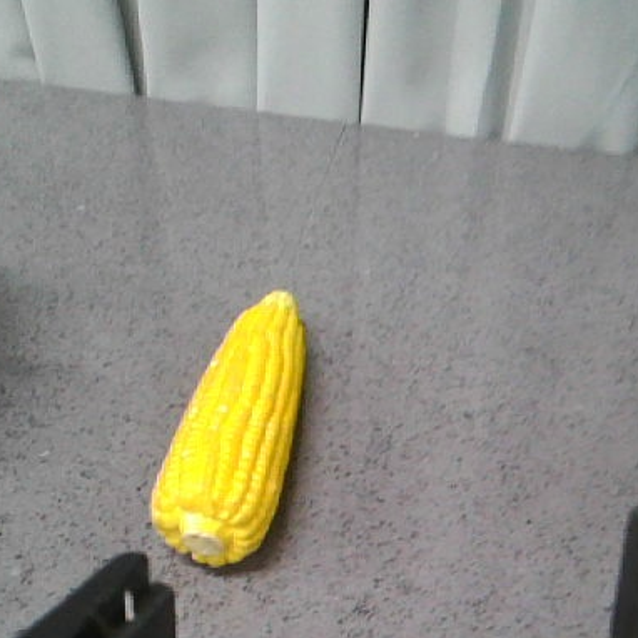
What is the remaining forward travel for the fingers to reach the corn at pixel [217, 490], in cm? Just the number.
19.9
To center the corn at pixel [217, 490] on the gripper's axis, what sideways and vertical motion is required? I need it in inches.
left: 2.7; down: 3.5
